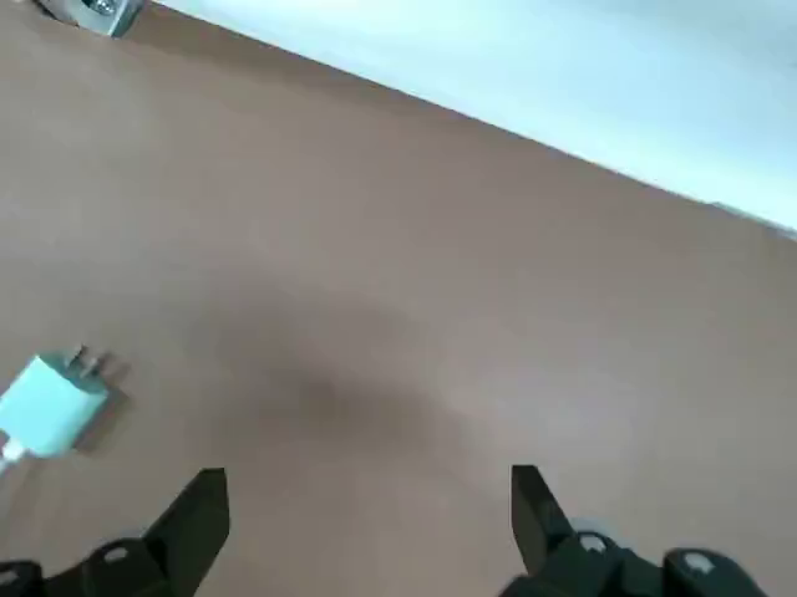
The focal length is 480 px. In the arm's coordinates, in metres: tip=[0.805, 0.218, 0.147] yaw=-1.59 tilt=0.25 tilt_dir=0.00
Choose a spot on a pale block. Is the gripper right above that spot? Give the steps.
Pale block: at (51, 406)
Spot straight below the gripper: (388, 422)
Gap right in the picture ≈ -0.193 m
Gap up in the picture ≈ 0.011 m
Picture right, in the arm's axes = (cos(yaw), sin(yaw)) = (cos(-1.59), sin(-1.59)) = (-0.019, -1.000)
Picture up, in the arm's axes = (-sin(yaw), cos(yaw)) = (1.000, -0.019)
Move = gap right · picture right + gap up · picture up = -0.193 · (-0.019, -1.000) + 0.011 · (1.000, -0.019) = (0.015, 0.193) m
New position = tip + move = (0.805, 0.218) + (0.015, 0.193) = (0.820, 0.411) m
Distance to move = √(0.015² + 0.193²) = 0.194 m
Lined up (within 0.02 m)? 0.194 ≥ 0.02, so no
